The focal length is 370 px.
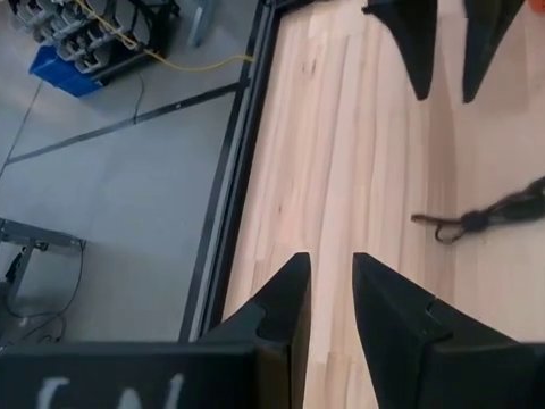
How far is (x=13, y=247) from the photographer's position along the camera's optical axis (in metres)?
2.849

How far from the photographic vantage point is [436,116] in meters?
0.378

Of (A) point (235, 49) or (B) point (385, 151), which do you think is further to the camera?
(A) point (235, 49)

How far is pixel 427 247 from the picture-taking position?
1.105 feet

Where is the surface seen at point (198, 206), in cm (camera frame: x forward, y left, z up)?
(199.9, 39.3, -0.9)

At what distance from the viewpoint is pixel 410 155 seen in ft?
1.249

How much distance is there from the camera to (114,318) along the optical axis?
6.861ft

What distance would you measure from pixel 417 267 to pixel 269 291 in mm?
294

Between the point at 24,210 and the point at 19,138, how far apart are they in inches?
46.97

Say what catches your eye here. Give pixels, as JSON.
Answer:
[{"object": "cable", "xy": [497, 210]}]

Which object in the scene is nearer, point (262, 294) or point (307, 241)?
point (262, 294)

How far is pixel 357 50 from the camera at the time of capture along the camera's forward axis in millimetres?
482

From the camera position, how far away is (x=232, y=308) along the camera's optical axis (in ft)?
1.506

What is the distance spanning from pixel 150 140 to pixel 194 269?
114.1 cm

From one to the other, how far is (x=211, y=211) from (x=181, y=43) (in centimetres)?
158.1

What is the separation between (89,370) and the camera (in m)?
0.037

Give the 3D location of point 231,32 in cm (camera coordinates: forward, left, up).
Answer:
(244.0, 26.8, 112.9)
